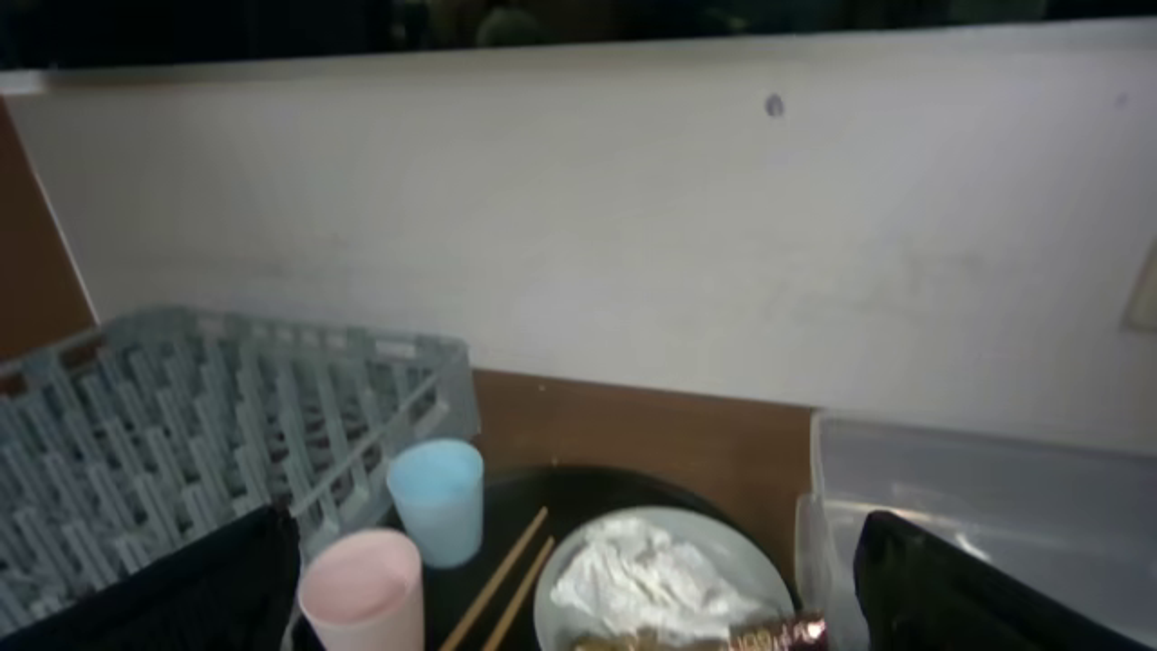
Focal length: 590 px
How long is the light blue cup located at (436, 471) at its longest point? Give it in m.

0.099 m

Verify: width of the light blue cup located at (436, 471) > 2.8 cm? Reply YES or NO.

YES

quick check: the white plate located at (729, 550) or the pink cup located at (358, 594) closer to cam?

The pink cup

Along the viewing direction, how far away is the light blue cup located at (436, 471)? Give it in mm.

491 mm

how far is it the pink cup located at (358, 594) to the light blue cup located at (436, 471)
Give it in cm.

11.8 cm

